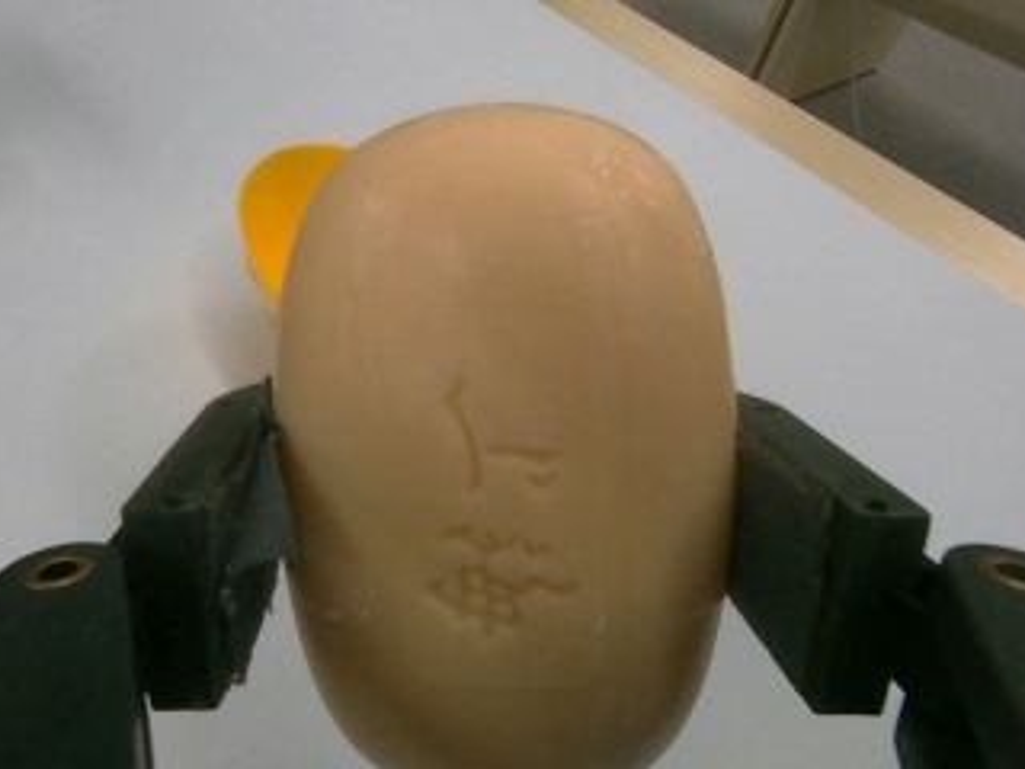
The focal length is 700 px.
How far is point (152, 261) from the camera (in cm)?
30.5
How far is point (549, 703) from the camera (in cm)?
7.8
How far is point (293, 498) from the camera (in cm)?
8.6
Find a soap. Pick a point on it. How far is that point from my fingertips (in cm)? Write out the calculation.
Where the fingertips would meet: pixel (476, 424), depth ≈ 11.2 cm
Soap: pixel (504, 379), depth ≈ 7.5 cm
Ahead = object depth - fingertip depth = 7.5 - 11.2 = -3.7 cm
Right of the fingertips ≈ 0.0 cm
Down from the fingertips ≈ -0.7 cm
Total distance = sqrt(ahead^2 + right^2 + down^2) = sqrt((-3.7)^2 + 0.0^2 + (-0.7)^2) = 3.8 cm
